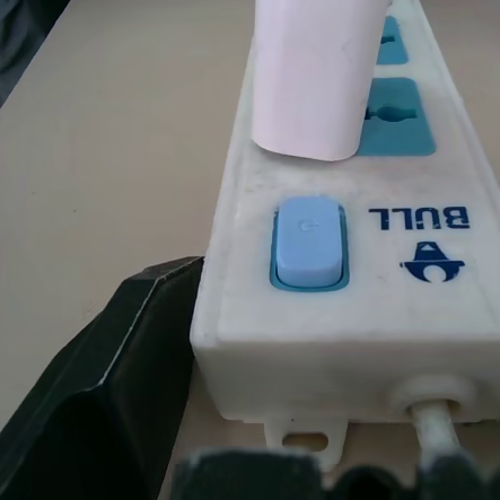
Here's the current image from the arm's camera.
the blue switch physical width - 11 mm
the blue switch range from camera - 74 mm
